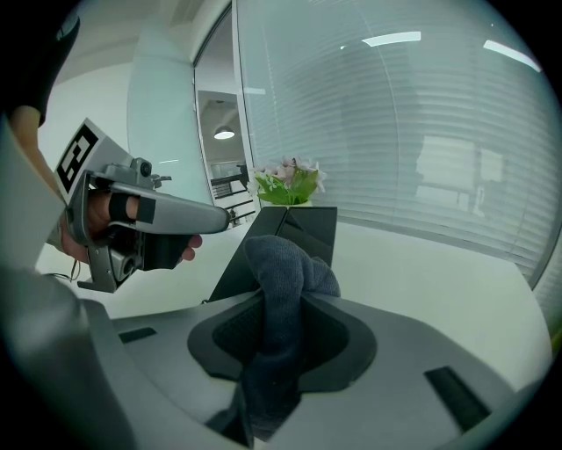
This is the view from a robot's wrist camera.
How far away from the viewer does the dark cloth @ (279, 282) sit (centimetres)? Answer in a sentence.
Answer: From the viewpoint of this photo, the dark cloth @ (279, 282) is 9.5 cm away.
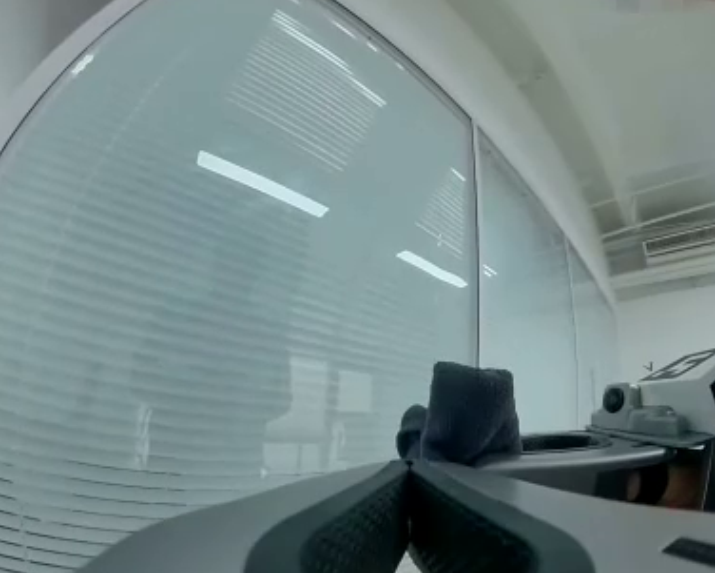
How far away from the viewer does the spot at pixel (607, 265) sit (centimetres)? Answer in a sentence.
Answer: From the viewpoint of this photo, the spot at pixel (607, 265) is 216.2 cm away.
